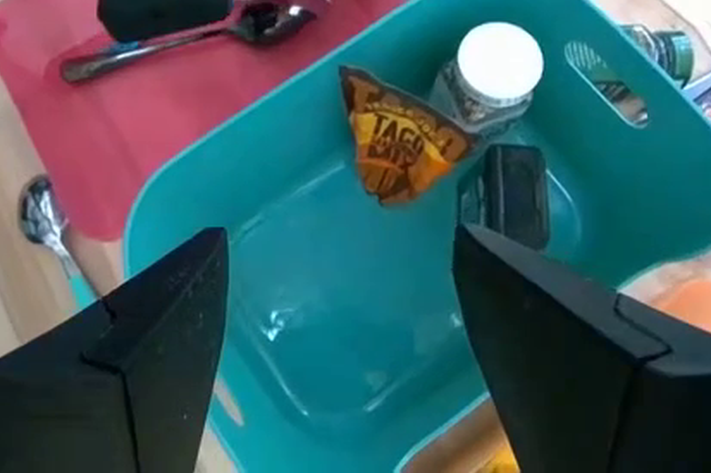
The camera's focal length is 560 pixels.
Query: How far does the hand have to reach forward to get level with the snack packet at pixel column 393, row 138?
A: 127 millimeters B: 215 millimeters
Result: B
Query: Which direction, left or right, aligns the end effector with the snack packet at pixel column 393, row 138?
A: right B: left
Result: A
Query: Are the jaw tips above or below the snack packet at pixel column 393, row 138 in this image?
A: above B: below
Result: B
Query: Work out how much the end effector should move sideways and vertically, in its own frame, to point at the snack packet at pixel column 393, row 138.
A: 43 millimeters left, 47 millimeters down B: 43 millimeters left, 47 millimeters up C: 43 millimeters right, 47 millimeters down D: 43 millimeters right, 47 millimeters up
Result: C
